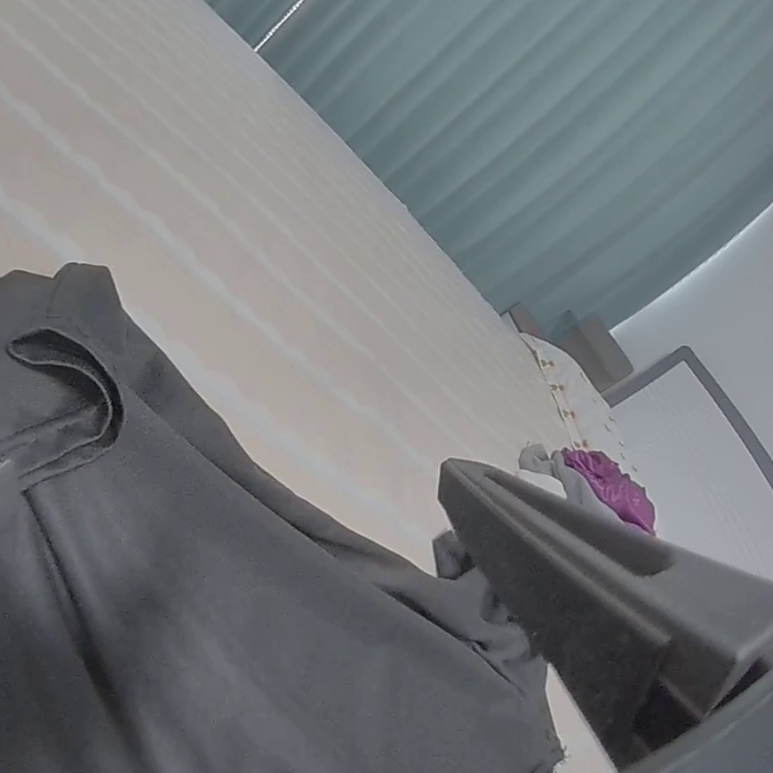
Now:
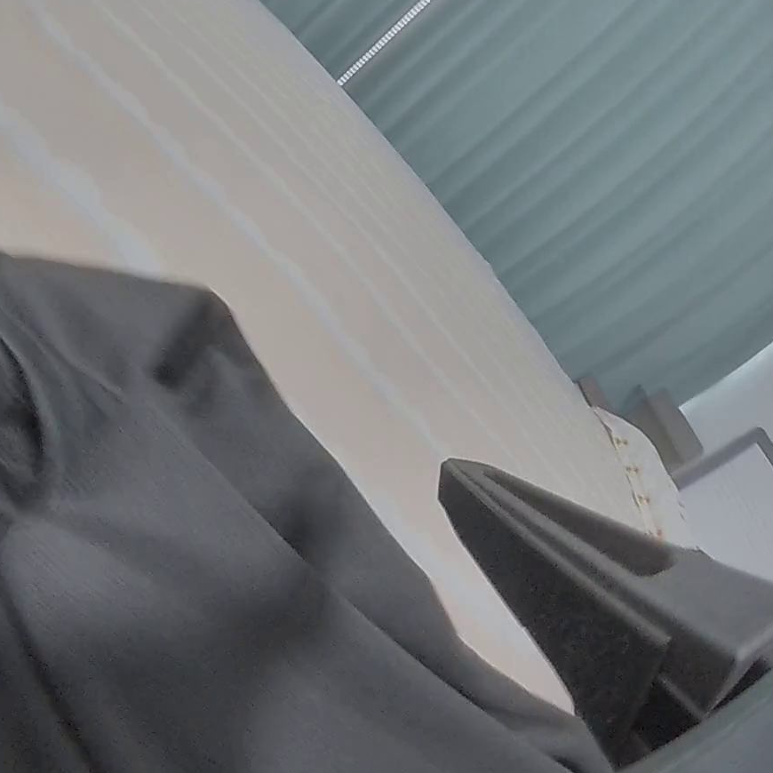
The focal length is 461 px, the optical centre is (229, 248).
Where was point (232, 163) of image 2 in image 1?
[114, 147]
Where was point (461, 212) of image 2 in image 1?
[384, 163]
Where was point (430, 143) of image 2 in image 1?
[349, 98]
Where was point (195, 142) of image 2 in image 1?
[81, 135]
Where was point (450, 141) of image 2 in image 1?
[370, 94]
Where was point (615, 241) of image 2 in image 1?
[534, 178]
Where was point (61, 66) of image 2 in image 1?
out of view
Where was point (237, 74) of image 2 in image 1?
[133, 63]
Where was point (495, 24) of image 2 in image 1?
out of view
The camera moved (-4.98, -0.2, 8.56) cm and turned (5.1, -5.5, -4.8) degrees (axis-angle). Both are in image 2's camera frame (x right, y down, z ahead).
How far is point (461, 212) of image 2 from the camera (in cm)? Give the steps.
Same point in image 1: (384, 163)
Lens distortion: too large to triangulate
Depth by eye ≈ 131.3 cm
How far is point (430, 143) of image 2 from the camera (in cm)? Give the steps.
Same point in image 1: (349, 98)
Lens distortion: too large to triangulate
Depth by eye ≈ 128.0 cm
